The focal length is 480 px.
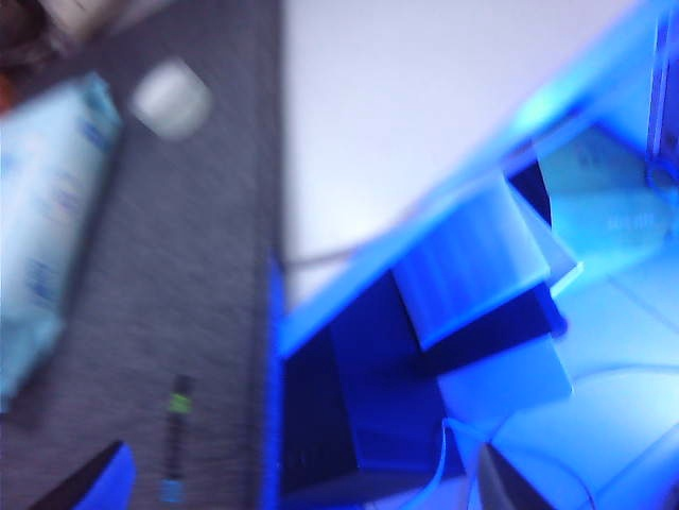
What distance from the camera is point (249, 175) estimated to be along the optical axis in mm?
265

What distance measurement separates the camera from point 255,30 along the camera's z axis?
324 millimetres

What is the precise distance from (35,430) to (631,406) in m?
0.872

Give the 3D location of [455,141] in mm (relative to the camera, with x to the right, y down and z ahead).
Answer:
(54, -57, 241)

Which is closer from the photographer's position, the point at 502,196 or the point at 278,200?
the point at 278,200

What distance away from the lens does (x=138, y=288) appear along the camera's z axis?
26.2cm

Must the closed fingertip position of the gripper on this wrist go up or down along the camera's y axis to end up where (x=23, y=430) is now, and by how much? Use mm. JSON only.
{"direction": "down", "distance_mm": 52}

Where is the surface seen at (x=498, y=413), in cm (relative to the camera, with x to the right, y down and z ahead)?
(28.0, 29.4, 90.4)

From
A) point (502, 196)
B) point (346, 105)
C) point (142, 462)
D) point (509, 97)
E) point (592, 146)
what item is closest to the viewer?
point (142, 462)

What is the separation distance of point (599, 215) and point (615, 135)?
6.28 inches

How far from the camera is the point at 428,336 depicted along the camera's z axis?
0.858 meters

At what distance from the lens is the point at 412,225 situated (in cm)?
23.8

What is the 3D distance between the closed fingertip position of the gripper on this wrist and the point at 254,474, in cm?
11.0

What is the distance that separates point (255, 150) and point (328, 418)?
354 millimetres

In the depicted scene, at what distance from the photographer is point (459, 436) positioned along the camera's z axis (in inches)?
36.13

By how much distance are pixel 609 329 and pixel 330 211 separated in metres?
0.808

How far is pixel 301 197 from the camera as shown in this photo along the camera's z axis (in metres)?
0.272

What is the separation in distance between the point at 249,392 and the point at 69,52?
0.401 meters

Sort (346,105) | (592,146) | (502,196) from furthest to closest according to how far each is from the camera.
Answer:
(592,146) > (502,196) > (346,105)

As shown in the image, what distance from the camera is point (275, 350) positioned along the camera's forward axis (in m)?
0.219

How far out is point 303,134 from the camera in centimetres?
29.2

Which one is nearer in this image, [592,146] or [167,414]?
[167,414]

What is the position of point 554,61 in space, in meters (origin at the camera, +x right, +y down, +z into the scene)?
(0.100, -0.095, 0.235)

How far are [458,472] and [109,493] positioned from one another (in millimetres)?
882

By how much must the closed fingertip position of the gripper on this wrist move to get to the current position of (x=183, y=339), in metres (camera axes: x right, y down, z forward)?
(-0.070, 0.002, 0.136)

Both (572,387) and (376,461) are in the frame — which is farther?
(572,387)

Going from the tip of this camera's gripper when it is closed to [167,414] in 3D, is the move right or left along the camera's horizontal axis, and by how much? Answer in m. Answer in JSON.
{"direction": "left", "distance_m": 0.070}
